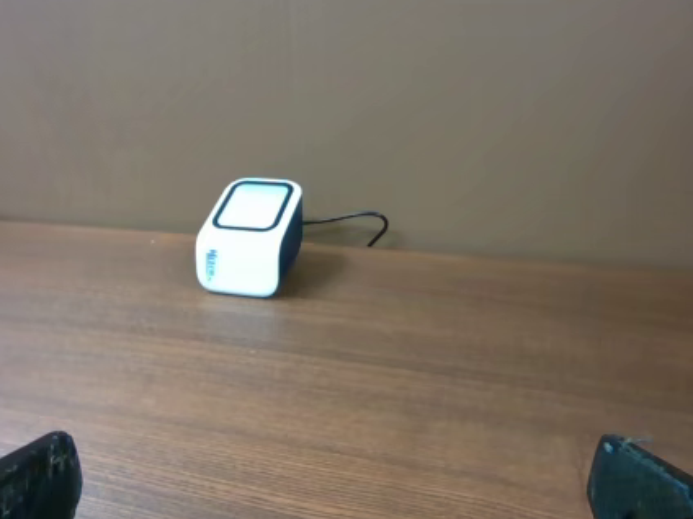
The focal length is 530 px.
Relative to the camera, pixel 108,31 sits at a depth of 61 centimetres.
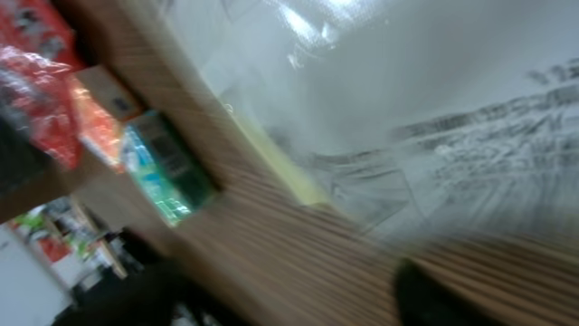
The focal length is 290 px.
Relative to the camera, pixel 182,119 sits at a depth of 19 centimetres.
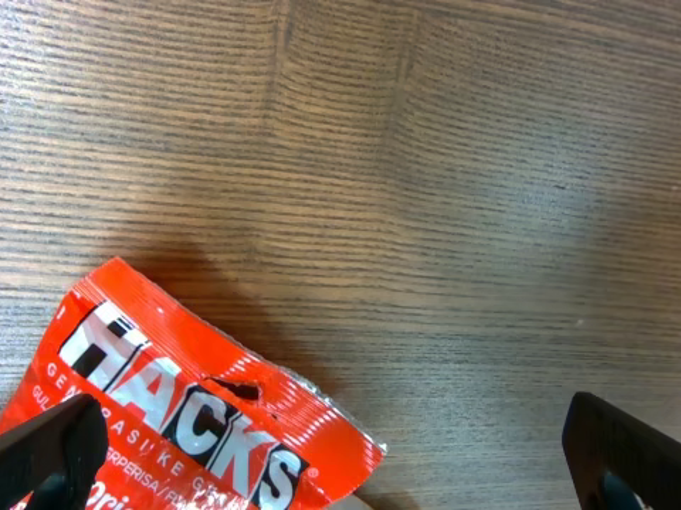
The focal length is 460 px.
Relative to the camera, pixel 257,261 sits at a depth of 15 centimetres.
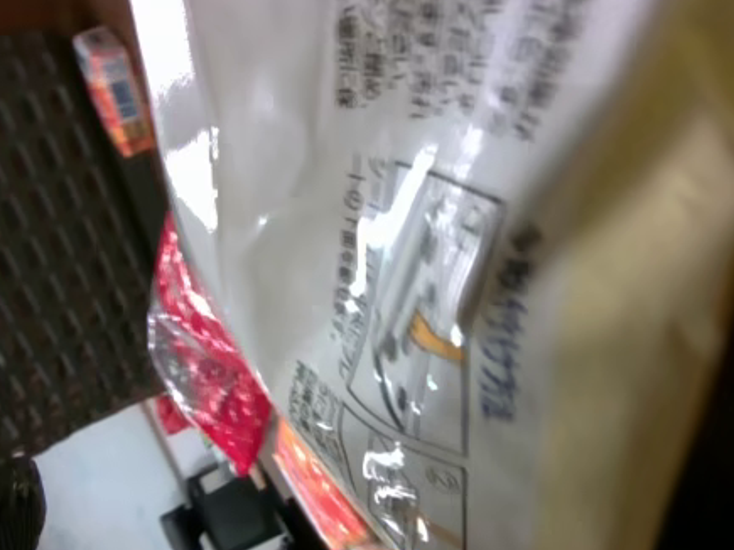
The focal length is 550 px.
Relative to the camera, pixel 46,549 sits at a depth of 241 centimetres.
